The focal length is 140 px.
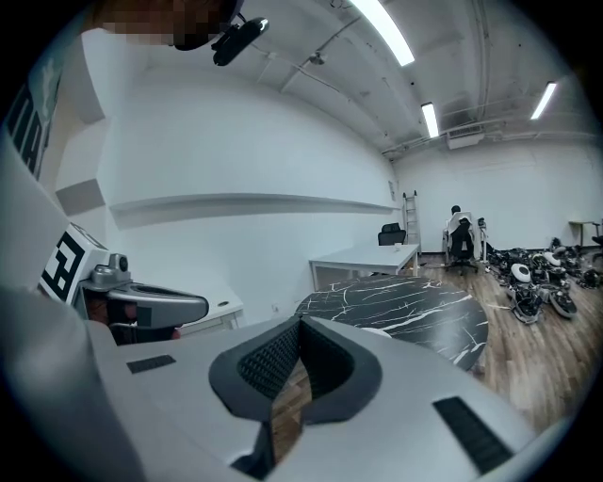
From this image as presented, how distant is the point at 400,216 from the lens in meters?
3.800

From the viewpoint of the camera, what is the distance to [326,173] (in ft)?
5.745

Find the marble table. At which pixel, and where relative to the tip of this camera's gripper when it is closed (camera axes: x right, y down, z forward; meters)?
(406, 305), offset (0.429, 0.207, 0.371)

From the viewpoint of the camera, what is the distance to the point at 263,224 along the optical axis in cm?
134.7

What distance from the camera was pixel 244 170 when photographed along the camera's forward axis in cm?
110.0

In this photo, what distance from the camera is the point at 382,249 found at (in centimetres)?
164.1

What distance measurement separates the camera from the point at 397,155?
339.7 centimetres

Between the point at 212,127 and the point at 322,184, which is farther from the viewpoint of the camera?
the point at 322,184

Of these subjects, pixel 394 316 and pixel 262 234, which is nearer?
pixel 394 316

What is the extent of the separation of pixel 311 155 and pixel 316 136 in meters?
0.389

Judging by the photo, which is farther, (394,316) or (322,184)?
(322,184)

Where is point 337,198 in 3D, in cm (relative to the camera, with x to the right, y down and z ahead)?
(46.9, -59.1, 184.7)

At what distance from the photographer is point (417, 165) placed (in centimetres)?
317.7

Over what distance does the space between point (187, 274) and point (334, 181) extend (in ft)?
6.359

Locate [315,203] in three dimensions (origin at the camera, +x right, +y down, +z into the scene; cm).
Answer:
(15.6, -48.9, 178.7)

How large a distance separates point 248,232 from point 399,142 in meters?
4.451

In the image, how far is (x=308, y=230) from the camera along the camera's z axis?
1695 millimetres

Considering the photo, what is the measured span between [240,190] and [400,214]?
444.9 centimetres
